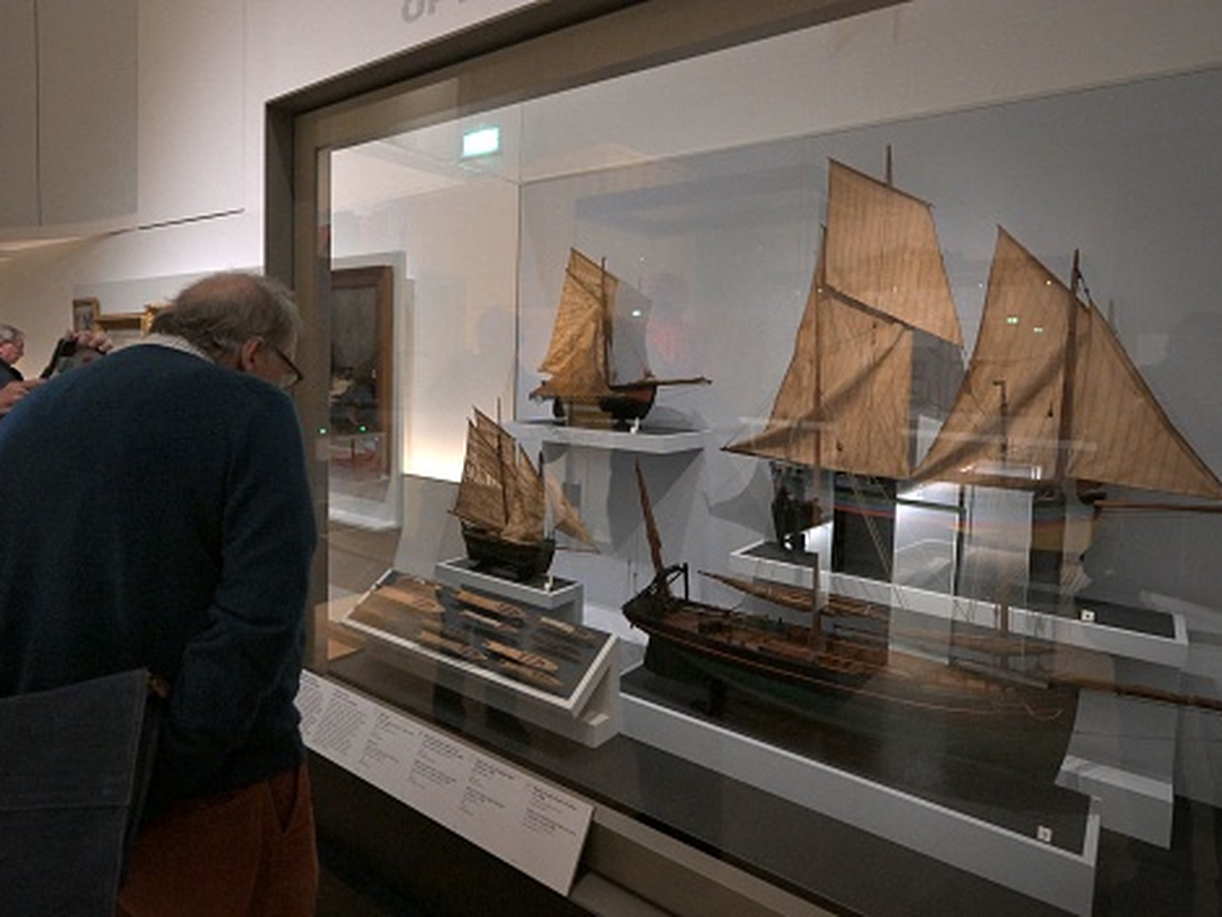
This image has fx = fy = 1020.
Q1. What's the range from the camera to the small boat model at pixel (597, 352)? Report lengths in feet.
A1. 6.7ft

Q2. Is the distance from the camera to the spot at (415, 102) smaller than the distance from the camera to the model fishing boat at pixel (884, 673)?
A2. No

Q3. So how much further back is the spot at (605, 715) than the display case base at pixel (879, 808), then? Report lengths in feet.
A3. 1.2ft

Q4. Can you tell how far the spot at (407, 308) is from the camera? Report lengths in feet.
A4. 7.8ft

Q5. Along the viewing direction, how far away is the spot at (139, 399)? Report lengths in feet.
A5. 4.1ft

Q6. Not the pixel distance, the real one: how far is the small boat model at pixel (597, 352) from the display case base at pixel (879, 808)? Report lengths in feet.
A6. 3.3ft

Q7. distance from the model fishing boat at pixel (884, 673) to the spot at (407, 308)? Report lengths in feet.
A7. 4.4ft

